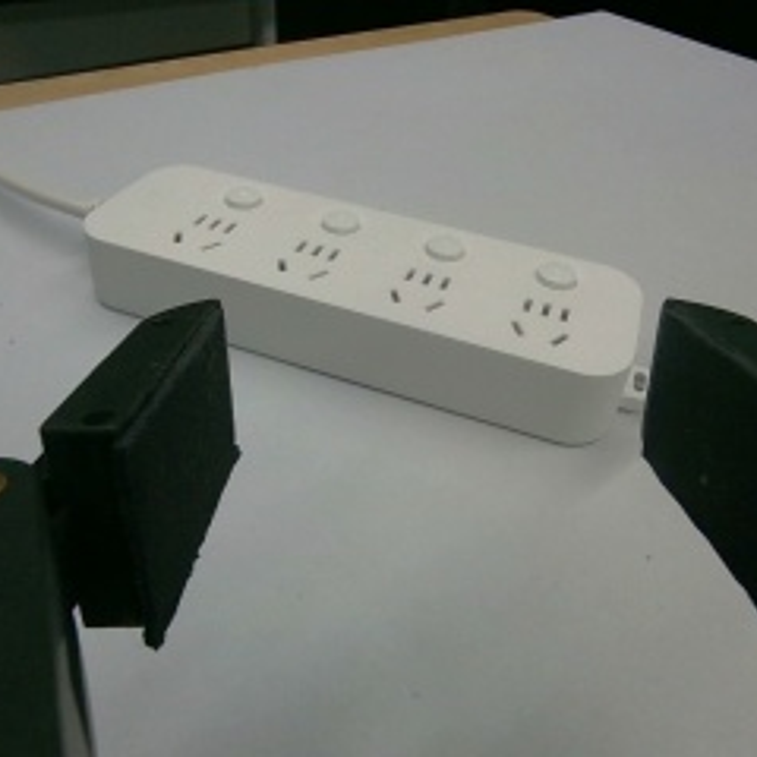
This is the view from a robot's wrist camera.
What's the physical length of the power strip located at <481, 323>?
19.9 cm
